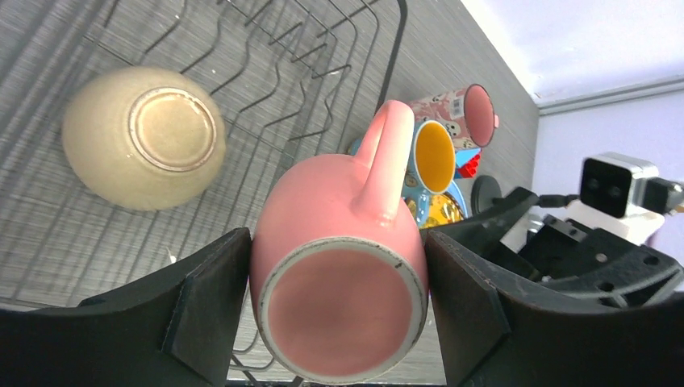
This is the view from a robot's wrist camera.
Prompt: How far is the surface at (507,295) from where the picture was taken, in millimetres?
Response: 75 millimetres

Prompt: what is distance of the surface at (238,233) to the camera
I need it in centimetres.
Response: 13.3 centimetres

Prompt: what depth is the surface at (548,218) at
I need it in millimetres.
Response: 292 millimetres

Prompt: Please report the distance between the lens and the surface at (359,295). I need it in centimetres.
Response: 12.1 centimetres

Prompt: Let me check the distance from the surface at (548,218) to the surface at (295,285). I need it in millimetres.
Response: 259 millimetres

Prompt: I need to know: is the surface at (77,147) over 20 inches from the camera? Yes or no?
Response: No

